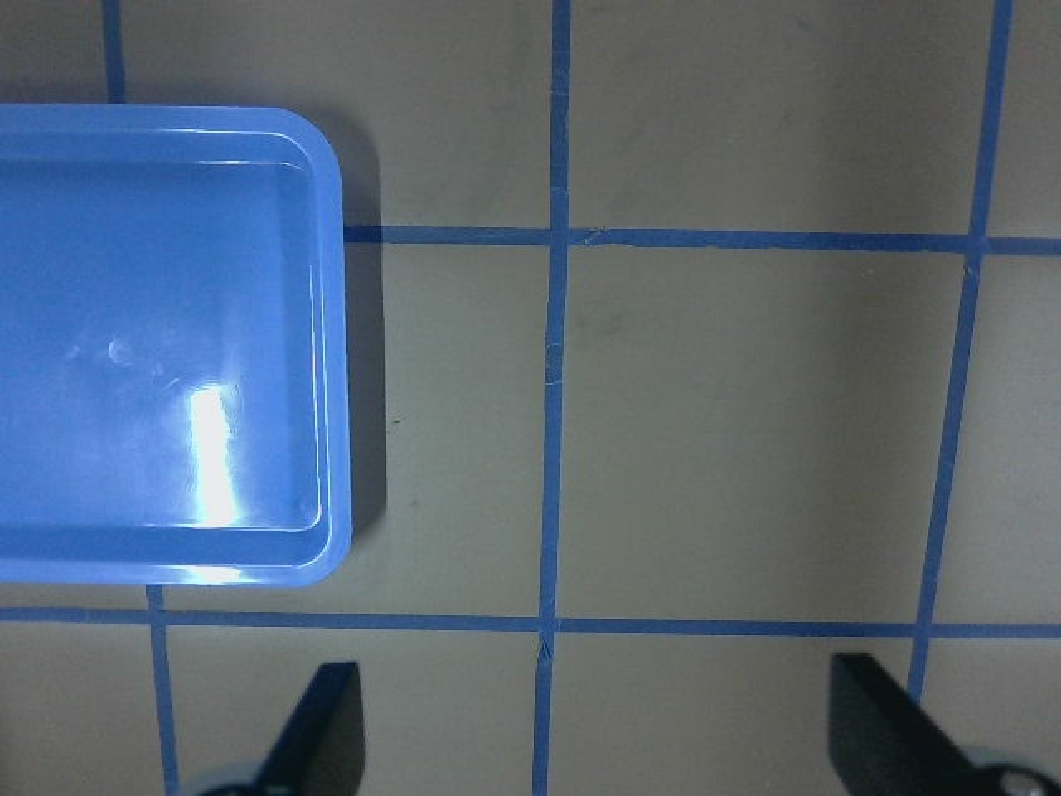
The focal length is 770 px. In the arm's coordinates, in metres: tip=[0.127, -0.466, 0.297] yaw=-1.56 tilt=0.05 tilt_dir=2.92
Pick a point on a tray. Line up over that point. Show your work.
Tray: at (148, 332)
Spot straight below the gripper: (561, 424)
Error right in the image ≈ -0.239 m
Error up in the image ≈ 0.059 m
Image right, in the arm's axes = (cos(yaw), sin(yaw)) = (cos(-1.56), sin(-1.56)) = (0.011, -1.000)
Image up, in the arm's axes = (-sin(yaw), cos(yaw)) = (1.000, 0.011)
Move = error right · image right + error up · image up = -0.239 · (0.011, -1.000) + 0.059 · (1.000, 0.011) = (0.056, 0.240) m
Target = tip + move = (0.127, -0.466) + (0.056, 0.240) = (0.183, -0.226) m
Length of the move = √(0.056² + 0.240²) = 0.246 m
Lined up to begin with (within 0.02 m)? 0.246 ≥ 0.02, so no
